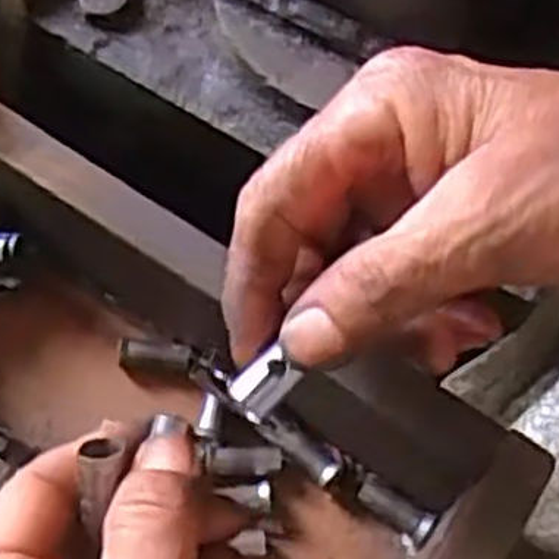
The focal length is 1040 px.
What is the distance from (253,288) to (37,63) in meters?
0.174

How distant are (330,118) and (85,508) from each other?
0.371 feet

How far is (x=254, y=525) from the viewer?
1.113 ft

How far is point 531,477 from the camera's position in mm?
300

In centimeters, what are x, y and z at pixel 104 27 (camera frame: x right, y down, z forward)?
(-6.4, -9.2, 37.9)

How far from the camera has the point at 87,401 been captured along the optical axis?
1.167 ft

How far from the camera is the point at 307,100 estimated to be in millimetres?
359

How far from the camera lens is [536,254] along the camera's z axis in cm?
23.9

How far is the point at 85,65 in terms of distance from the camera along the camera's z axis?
1.263 ft

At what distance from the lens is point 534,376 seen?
38.3 centimetres

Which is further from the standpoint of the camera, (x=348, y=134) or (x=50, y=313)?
(x=50, y=313)

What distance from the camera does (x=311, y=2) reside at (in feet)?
1.176

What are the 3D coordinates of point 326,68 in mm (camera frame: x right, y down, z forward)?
(15, -72, 362)

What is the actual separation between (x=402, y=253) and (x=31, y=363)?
16.9cm

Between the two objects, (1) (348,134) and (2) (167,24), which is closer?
(1) (348,134)

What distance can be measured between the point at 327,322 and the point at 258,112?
0.441ft

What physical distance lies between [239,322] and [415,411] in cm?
6.9

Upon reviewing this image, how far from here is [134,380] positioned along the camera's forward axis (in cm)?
35.8

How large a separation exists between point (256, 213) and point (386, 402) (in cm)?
7.9

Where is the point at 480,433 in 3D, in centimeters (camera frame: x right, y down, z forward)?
(5.7, 4.4, 30.5)
